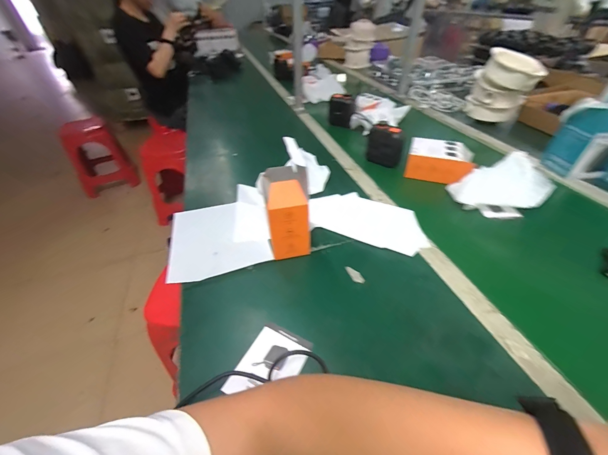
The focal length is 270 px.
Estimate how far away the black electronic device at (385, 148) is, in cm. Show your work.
Edges: (386, 124), (386, 167)
Real size ≈ 11.0 cm
Size in pixels = 167 - 124 = 43 px
Distance = focal length * real size / size in pixels = 270 * 11.0 / 43 = 69.1 cm
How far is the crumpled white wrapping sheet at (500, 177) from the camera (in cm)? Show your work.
Edges: (455, 201), (536, 164)
Real size ≈ 17.7 cm
Size in pixels = sqrt((536 - 455)^2 + (201 - 164)^2) = 89 px
Distance = focal length * real size / size in pixels = 270 * 17.7 / 89 = 53.7 cm
